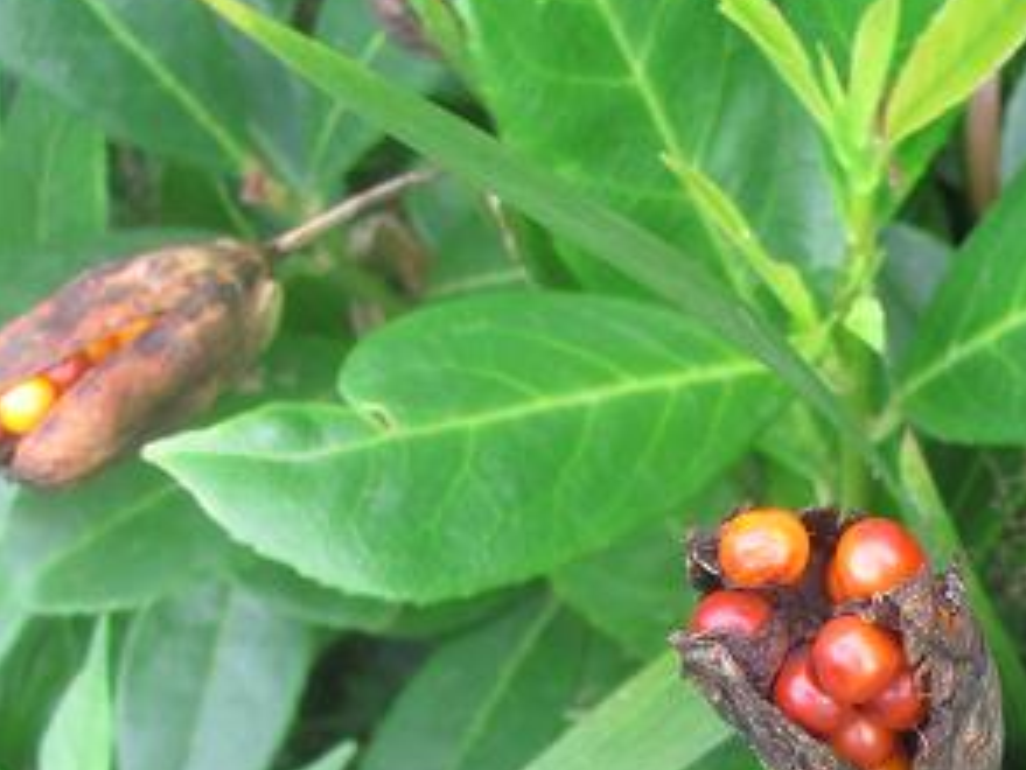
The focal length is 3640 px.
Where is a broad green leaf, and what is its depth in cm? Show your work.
Pixel: (481, 446)
Edges: (201, 502), (775, 383)
Apparent size = √((775 - 201)² + (502 - 383)²) = 586 px
Physical size ≈ 6.7 cm
Depth = focal length · physical size / apparent size = 3640 · 6.7 / 586 = 41.6 cm
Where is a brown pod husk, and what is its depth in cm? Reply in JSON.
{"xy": [810, 761], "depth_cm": 35.2}
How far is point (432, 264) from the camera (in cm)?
50.6
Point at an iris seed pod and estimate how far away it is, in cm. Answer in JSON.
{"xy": [120, 358], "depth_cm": 44.3}
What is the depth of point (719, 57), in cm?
43.4
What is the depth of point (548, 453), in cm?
41.7
